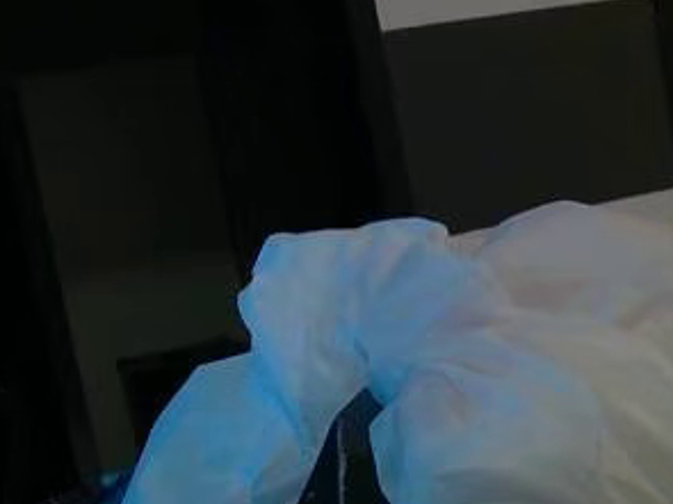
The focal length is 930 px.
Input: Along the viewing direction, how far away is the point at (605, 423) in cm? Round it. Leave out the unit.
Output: 7
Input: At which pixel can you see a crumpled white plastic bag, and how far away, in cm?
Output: (633, 486), 7 cm
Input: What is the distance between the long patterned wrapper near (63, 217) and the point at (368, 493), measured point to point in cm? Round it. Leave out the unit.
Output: Not in frame
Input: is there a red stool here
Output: No
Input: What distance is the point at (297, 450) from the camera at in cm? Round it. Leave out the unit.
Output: 10
